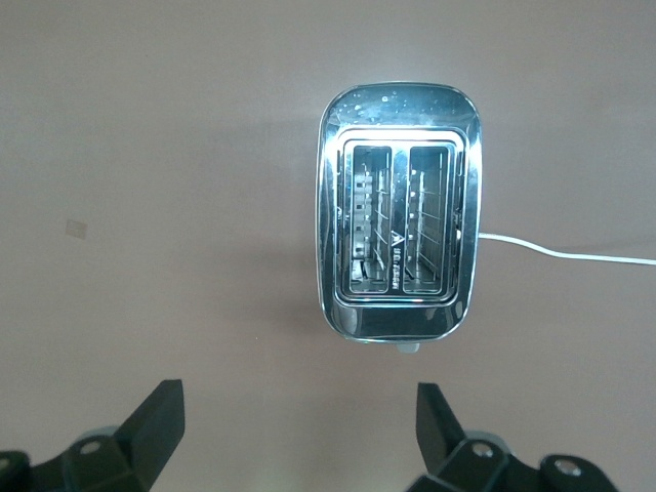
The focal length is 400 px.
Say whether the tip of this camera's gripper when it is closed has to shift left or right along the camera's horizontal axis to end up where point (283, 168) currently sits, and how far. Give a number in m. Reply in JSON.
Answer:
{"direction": "left", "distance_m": 0.054}

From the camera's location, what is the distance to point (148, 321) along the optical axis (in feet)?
1.922

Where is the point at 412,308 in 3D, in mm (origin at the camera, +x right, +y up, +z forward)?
(81, -60, 392)

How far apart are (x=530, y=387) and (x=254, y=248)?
0.463m

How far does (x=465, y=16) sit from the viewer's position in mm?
512

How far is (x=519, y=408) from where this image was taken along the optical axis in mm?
603

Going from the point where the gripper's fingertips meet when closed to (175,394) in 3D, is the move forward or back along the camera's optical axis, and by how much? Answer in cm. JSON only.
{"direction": "back", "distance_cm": 2.0}

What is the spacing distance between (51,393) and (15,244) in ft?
0.767

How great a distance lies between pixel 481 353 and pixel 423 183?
0.293 m

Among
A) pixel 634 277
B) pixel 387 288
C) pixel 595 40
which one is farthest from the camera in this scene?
pixel 634 277

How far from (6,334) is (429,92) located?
678mm

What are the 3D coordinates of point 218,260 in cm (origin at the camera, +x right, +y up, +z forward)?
(-16.0, -1.9, 57.0)

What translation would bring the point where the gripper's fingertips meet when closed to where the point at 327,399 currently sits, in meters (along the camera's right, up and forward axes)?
(0.006, -0.172, 0.440)

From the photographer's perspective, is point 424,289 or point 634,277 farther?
point 634,277

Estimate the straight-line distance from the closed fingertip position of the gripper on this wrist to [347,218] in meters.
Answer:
0.234

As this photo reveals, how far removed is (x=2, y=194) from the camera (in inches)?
21.89

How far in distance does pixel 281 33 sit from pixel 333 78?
0.089 m

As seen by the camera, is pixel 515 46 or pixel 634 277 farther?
pixel 634 277

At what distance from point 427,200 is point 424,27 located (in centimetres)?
24.7

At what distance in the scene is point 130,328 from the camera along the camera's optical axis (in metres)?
0.588

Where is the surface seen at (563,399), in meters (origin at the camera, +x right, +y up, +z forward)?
(0.355, -0.231, 0.599)

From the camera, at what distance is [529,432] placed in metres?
0.609

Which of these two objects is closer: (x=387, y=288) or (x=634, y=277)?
(x=387, y=288)

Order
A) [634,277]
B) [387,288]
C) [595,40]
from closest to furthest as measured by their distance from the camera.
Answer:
[387,288]
[595,40]
[634,277]

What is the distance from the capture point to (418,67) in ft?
1.715

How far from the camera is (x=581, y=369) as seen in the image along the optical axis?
1.939 feet

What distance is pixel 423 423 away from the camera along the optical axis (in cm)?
14.2
